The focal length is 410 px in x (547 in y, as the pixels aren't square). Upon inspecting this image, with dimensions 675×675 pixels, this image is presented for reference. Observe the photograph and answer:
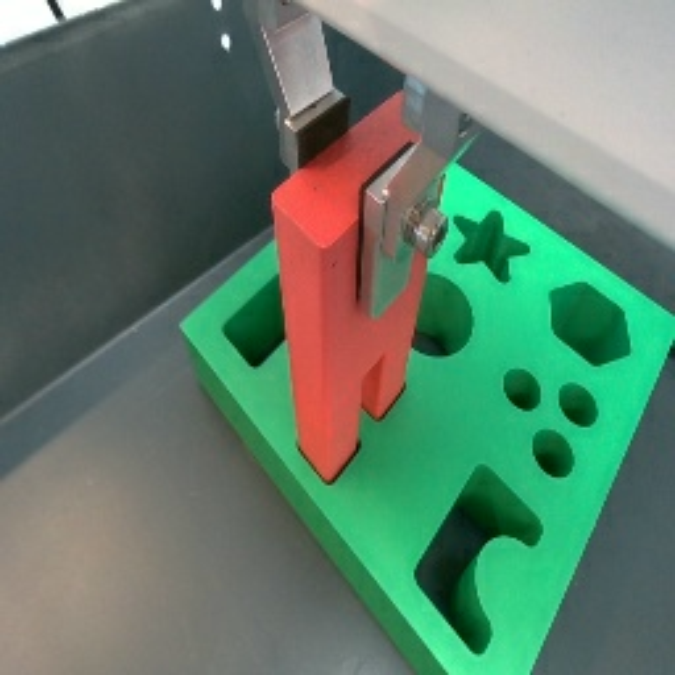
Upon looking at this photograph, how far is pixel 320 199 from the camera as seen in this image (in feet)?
0.404

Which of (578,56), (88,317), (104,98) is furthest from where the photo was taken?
(88,317)

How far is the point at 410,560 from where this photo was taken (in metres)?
0.200

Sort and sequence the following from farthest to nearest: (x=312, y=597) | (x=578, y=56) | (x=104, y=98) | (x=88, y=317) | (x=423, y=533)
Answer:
1. (x=88, y=317)
2. (x=104, y=98)
3. (x=312, y=597)
4. (x=423, y=533)
5. (x=578, y=56)

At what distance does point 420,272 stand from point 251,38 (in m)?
0.220

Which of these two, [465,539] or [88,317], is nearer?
[465,539]

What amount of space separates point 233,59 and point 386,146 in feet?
0.725

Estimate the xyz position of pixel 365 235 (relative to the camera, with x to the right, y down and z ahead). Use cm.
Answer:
(1.1, -2.3, 12.4)

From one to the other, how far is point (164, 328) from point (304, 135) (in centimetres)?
23.7

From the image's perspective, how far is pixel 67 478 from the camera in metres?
0.268

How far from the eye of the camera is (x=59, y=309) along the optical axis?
11.36 inches

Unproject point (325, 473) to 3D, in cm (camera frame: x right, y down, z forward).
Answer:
(-0.2, 5.3, 21.2)

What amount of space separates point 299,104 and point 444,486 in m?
0.161

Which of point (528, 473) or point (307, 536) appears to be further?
point (307, 536)

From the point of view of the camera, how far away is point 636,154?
5.9 cm

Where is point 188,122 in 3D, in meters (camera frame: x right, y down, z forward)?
(-0.104, -0.119, 0.300)

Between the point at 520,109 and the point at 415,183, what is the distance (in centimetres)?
4.7

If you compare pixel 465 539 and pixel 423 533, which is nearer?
pixel 423 533

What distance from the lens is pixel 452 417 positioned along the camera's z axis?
23.4 cm

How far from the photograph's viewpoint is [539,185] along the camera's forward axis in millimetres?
360

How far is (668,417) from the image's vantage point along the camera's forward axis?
0.290 metres

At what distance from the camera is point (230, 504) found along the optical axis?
0.262m

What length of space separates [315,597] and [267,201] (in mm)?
246
